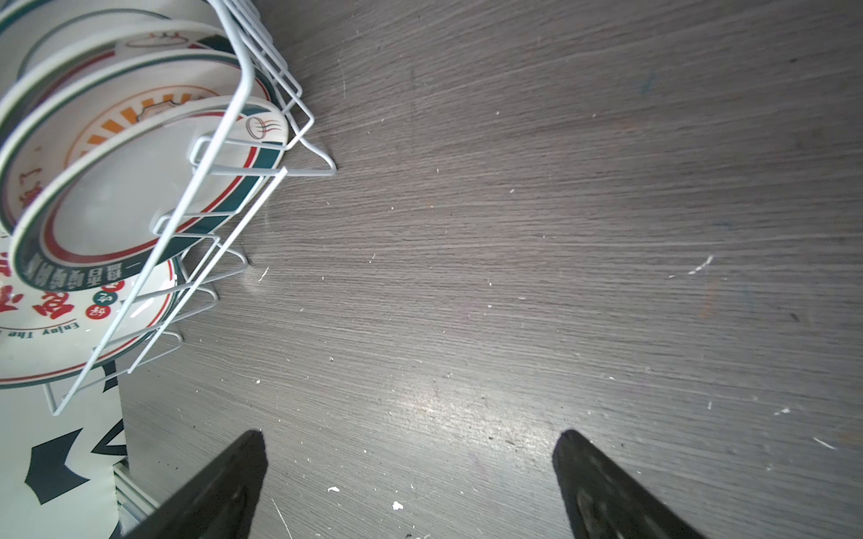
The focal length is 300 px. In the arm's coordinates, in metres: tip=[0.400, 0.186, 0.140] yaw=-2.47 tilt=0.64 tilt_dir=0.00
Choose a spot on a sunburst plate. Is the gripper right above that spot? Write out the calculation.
Sunburst plate: at (122, 126)
Going straight down, the gripper lands at: (511, 340)
Offset right in the picture ≈ -0.162 m
Offset up in the picture ≈ 0.112 m
Picture right, in the arm's axes = (cos(yaw), sin(yaw)) = (cos(-2.47), sin(-2.47)) = (-0.783, -0.622)
Picture up, in the arm's axes = (-sin(yaw), cos(yaw)) = (0.622, -0.783)
Move = offset right × picture right + offset up × picture up = -0.162 × (-0.783, -0.622) + 0.112 × (0.622, -0.783) = (0.197, 0.013) m
New position = tip + move = (0.400, 0.186) + (0.197, 0.013) = (0.597, 0.199) m
Length of the move = √(0.197² + 0.013²) = 0.197 m
Lined up (within 0.02 m)? 0.197 ≥ 0.02, so no
